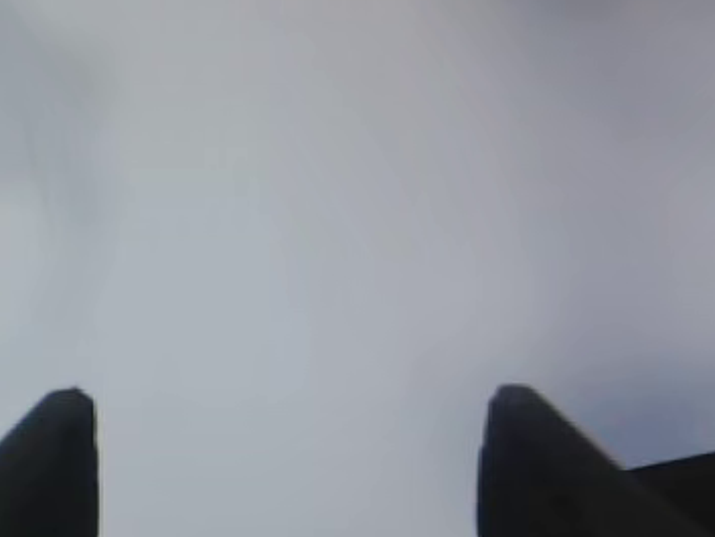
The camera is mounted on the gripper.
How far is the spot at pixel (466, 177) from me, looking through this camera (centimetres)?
33.8 centimetres.
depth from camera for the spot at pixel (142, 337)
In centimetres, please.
32.7 centimetres.
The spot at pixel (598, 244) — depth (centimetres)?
34.8 centimetres.
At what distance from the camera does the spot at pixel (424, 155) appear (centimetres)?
33.5 centimetres.
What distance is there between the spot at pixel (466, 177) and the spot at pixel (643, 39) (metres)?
0.075 metres.
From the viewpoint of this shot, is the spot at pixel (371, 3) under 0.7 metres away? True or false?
True.
